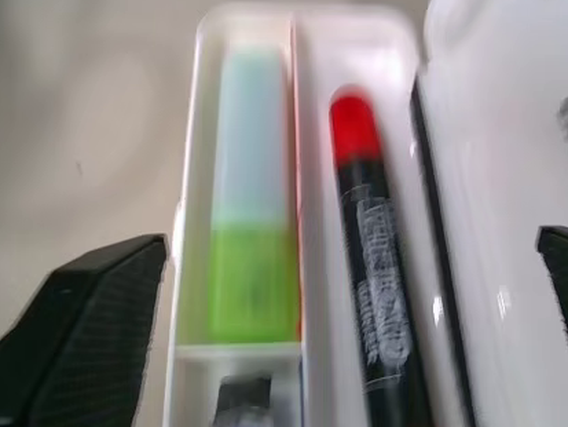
1. The point at (63, 92) and the point at (272, 218): which is further from the camera?
1) the point at (272, 218)
2) the point at (63, 92)
2) the point at (63, 92)
2. Give me the range from the camera to the point at (347, 346).
1) 3.8 inches
2) 6.7 inches
2) 6.7 inches
3. Need depth of the point at (325, 405) from the camera.
1) 9.2 inches
2) 6.4 inches
2) 6.4 inches
4. which one is more distant the point at (340, 161) or the point at (156, 283)
1) the point at (340, 161)
2) the point at (156, 283)
1) the point at (340, 161)
